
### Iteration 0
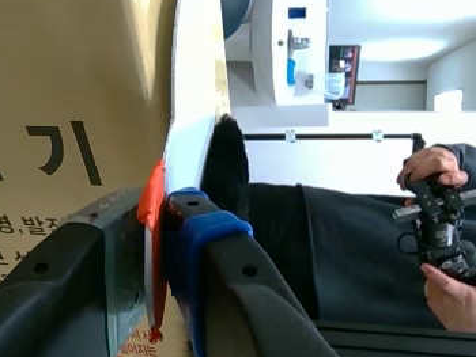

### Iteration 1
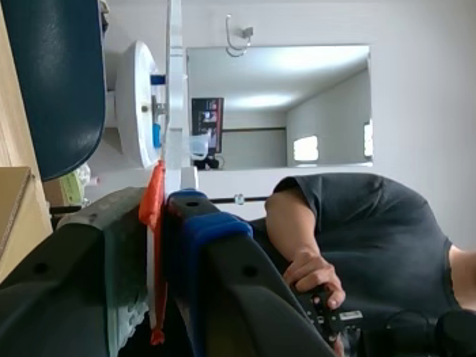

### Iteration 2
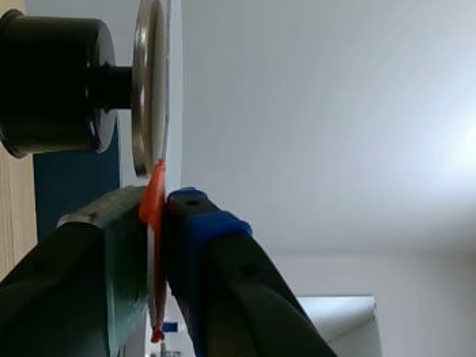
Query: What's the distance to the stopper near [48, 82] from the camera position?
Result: 0.12 metres
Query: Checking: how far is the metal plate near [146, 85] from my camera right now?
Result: 0.12 metres
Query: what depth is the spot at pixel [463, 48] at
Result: 1.36 metres
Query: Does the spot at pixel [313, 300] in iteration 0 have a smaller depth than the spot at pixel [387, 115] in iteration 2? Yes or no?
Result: Yes
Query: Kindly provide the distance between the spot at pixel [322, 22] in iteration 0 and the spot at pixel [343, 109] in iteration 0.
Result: 0.44 metres
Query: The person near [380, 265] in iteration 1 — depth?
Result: 1.09 metres
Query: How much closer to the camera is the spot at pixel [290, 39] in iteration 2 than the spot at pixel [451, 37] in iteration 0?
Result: 1.26 metres
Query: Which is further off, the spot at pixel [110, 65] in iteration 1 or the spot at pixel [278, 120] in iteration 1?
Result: The spot at pixel [278, 120] in iteration 1
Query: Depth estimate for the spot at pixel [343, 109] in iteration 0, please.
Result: 2.60 metres
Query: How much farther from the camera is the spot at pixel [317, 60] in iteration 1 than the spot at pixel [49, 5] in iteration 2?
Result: 1.37 metres
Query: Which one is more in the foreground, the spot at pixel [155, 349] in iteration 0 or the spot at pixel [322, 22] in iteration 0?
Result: The spot at pixel [155, 349] in iteration 0
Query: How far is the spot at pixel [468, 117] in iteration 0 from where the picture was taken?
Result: 2.33 metres
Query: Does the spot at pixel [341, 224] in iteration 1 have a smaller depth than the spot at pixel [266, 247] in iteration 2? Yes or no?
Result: Yes
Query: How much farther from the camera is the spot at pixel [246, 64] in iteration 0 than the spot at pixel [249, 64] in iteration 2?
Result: 0.89 metres
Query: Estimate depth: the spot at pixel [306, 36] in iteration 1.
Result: 2.52 metres
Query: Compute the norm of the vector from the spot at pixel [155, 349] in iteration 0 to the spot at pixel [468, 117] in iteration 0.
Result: 2.40 metres
